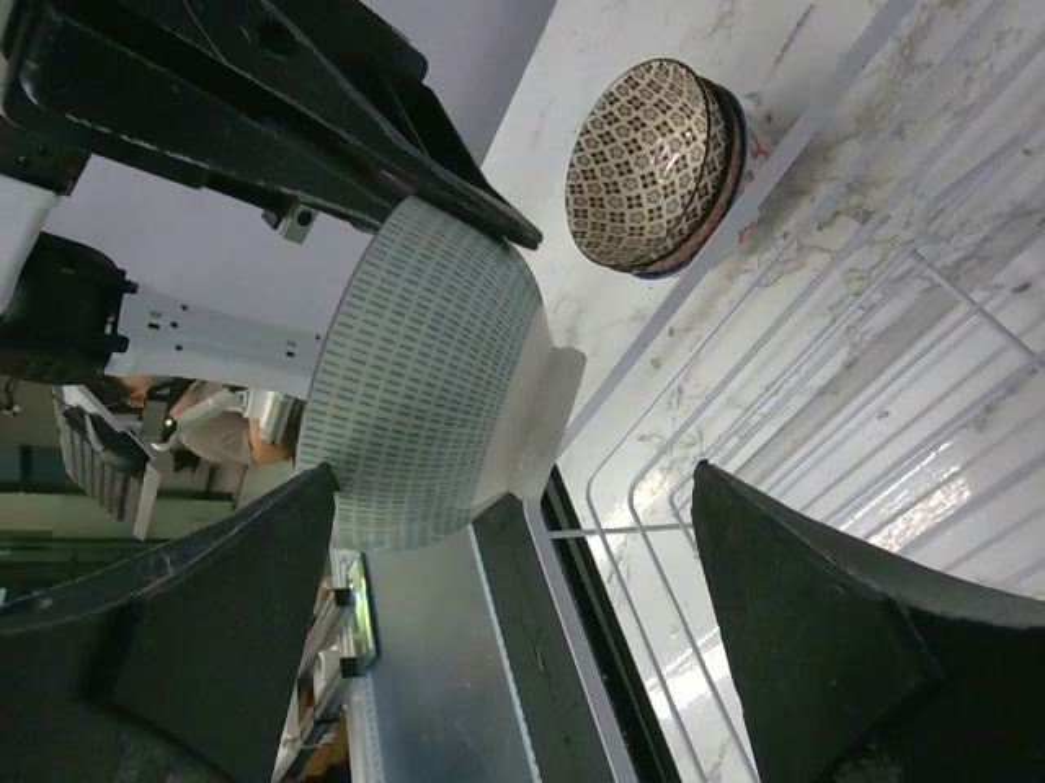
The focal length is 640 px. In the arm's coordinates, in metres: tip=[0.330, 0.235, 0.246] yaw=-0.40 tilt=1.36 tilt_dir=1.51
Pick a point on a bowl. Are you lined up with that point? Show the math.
Bowl: at (441, 403)
Spot straight below the gripper: (977, 526)
Gap right in the image ≈ -0.013 m
Gap up in the image ≈ 0.020 m
Image right, in the arm's axes = (cos(yaw), sin(yaw)) = (cos(-0.40), sin(-0.40)) = (0.921, -0.389)
Image up, in the arm's axes = (-sin(yaw), cos(yaw)) = (0.389, 0.921)
Move = gap right × image right + gap up × image up = -0.013 × (0.921, -0.389) + 0.020 × (0.389, 0.921) = (-0.004, 0.023) m
New position = tip + move = (0.330, 0.235) + (-0.004, 0.023) = (0.326, 0.258) m
Distance to move = √((-0.004)² + 0.023²) = 0.023 m
Lined up (within 0.02 m)? 0.023 ≥ 0.02, so no
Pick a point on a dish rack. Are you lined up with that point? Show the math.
Dish rack: at (854, 371)
Spot straight below the gripper: (977, 526)
Gap right in the image ≈ -0.040 m
Gap up in the image ≈ 0.083 m
Image right, in the arm's axes = (cos(yaw), sin(yaw)) = (cos(-0.40), sin(-0.40)) = (0.921, -0.389)
Image up, in the arm's axes = (-sin(yaw), cos(yaw)) = (0.389, 0.921)
Move = gap right × image right + gap up × image up = -0.040 × (0.921, -0.389) + 0.083 × (0.389, 0.921) = (-0.005, 0.092) m
New position = tip + move = (0.330, 0.235) + (-0.005, 0.092) = (0.325, 0.327) m
Distance to move = √((-0.005)² + 0.092²) = 0.092 m
Lined up (within 0.02 m)? 0.092 ≥ 0.02, so no
